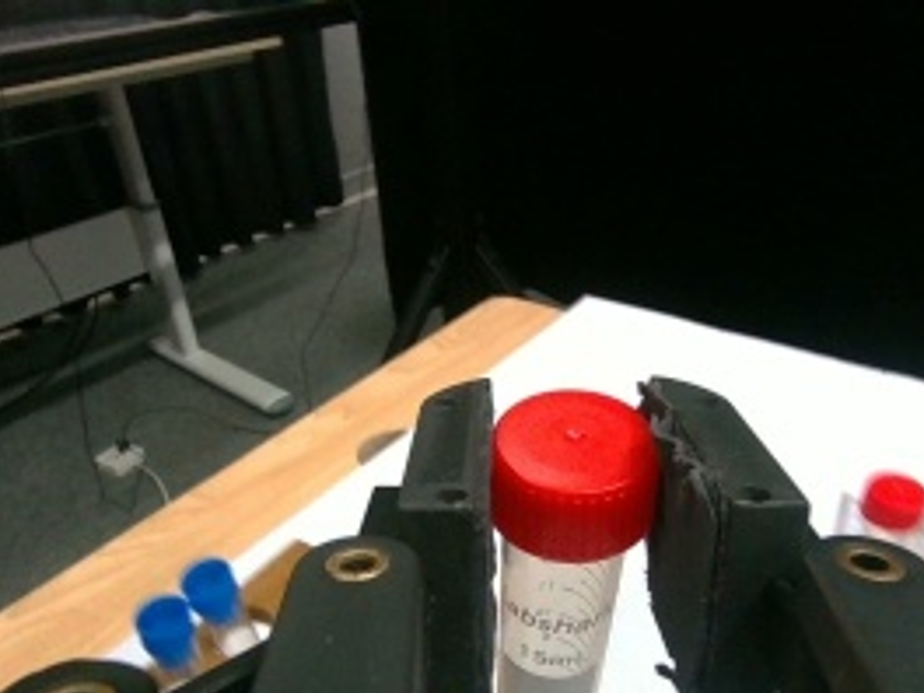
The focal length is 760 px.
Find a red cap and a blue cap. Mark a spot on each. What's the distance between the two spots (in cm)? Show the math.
Red cap: pixel (572, 439), depth ≈ 8.9 cm
Blue cap: pixel (166, 621), depth ≈ 22.8 cm
Offset across the image ≈ 12.3 cm
Depth offset = 22.8 − 8.9 = 13.9 cm
Distance = √(offset across the image² + depth offset²) = √(12.3² + 13.9²) = 18.6 cm
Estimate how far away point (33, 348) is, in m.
1.950
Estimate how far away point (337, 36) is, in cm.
247.1
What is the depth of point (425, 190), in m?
1.515
